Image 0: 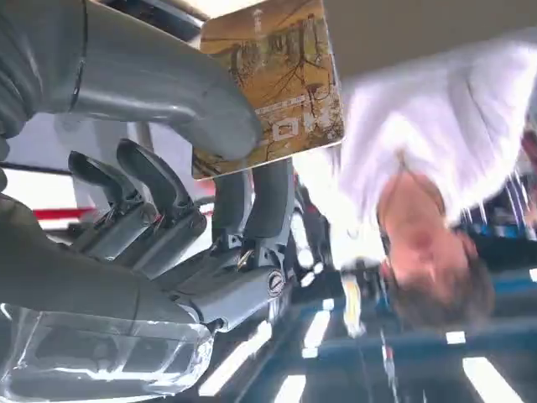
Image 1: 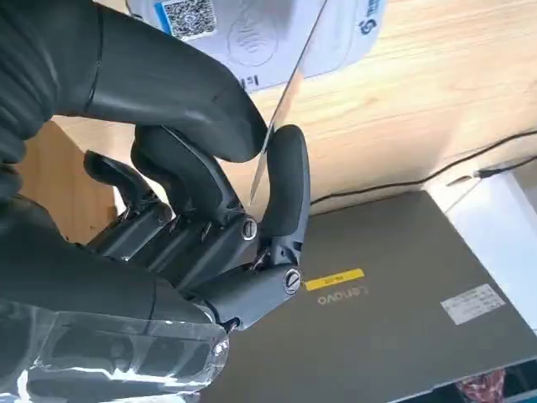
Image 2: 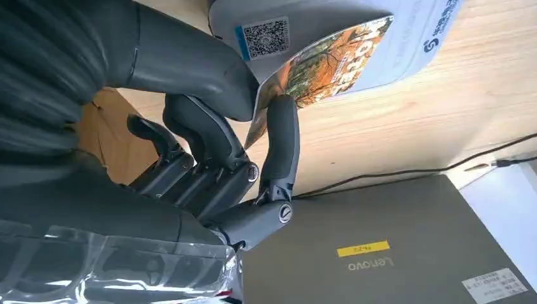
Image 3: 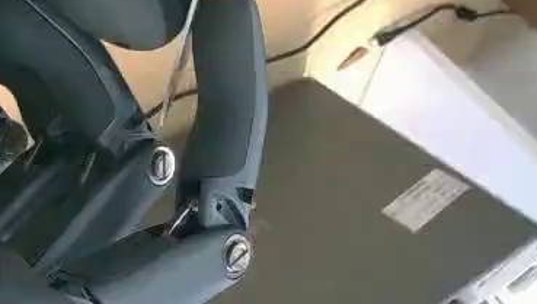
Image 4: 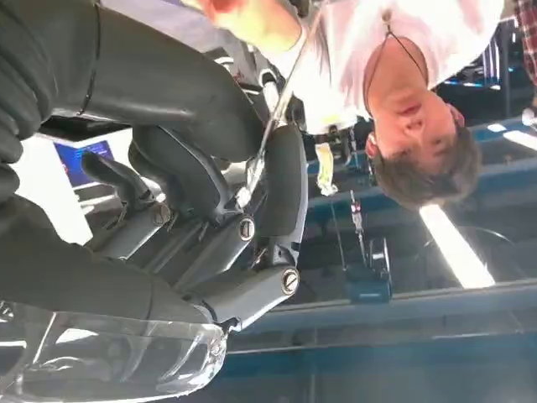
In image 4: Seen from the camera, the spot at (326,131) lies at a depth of 221 cm.
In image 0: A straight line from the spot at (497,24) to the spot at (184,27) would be 41 cm long.
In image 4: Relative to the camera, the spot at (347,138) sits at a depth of 230 cm.
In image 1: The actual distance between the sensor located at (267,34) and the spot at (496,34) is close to 20 cm.
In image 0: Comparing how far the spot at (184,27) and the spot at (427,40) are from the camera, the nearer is the spot at (427,40).
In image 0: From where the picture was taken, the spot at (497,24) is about 23 cm away.
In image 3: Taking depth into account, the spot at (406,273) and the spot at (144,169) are 32 cm apart.
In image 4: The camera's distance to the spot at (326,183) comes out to 214 cm.
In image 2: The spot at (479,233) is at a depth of 39 cm.
